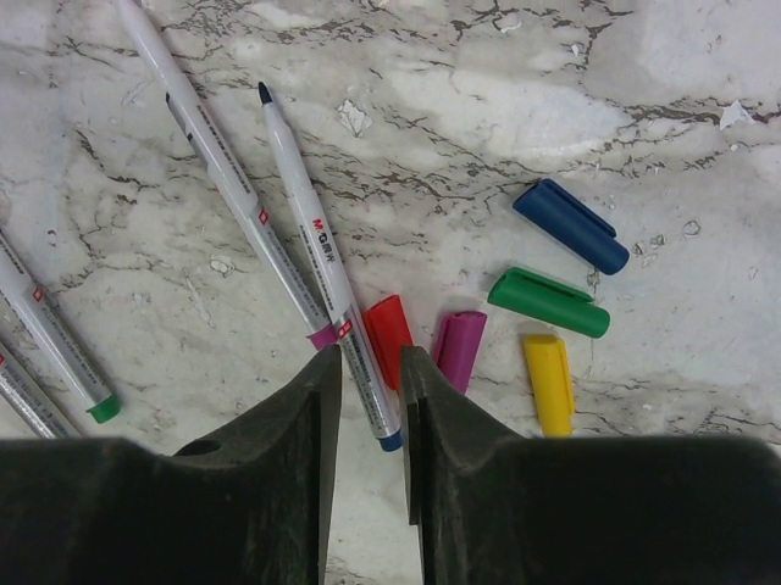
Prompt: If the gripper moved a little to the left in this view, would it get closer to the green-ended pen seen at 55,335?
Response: Yes.

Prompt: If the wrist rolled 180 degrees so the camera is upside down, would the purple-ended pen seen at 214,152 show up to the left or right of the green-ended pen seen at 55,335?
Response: Left.

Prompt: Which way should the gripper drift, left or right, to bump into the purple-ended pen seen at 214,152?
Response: Left.

